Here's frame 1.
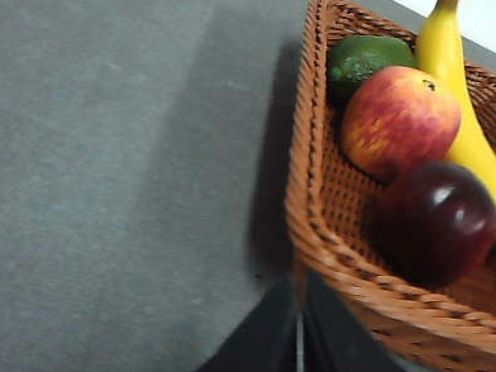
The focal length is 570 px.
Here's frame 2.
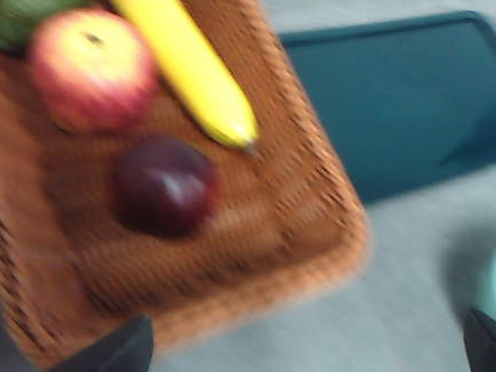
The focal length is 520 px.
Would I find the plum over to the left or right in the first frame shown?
Right
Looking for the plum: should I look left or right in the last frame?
Left
